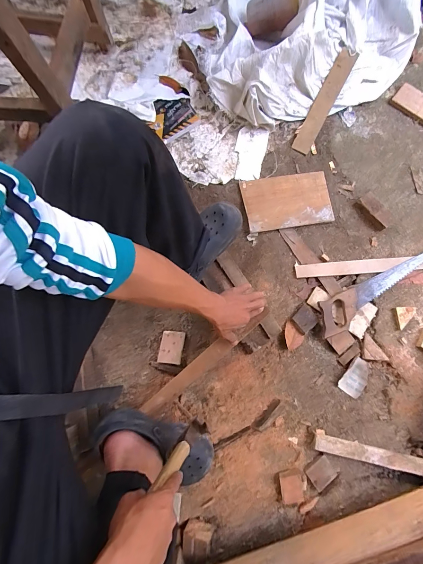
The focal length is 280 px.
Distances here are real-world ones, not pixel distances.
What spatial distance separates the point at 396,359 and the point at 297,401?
29.2cm

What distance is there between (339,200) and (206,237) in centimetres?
46.6

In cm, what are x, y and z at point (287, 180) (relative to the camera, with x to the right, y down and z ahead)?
(24.4, -32.5, 84.2)

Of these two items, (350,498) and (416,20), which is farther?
(416,20)

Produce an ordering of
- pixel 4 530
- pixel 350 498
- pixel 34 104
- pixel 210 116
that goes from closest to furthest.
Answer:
pixel 4 530, pixel 350 498, pixel 34 104, pixel 210 116

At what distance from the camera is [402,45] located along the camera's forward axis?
0.854 metres

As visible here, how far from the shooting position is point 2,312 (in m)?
0.381

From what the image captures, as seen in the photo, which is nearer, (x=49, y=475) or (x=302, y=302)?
(x=49, y=475)

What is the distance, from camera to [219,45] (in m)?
0.901

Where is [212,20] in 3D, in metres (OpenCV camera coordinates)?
(0.005, -0.947, 0.925)

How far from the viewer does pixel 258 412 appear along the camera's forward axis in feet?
2.451

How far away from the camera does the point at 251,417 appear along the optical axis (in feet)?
2.452

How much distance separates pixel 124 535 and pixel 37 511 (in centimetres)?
10.1

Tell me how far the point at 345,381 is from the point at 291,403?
0.157 metres

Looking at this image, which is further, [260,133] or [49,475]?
[260,133]

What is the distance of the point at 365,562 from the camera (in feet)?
2.060

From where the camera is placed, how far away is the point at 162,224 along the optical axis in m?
0.497

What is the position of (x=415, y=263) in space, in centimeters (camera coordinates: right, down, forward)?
(59.9, -5.7, 76.0)

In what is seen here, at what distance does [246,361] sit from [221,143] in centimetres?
68.2

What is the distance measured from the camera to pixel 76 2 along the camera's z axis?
0.827 meters

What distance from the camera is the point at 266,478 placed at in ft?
2.353

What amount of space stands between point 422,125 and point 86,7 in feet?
3.794

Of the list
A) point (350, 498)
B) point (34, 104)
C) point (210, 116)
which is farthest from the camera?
point (210, 116)
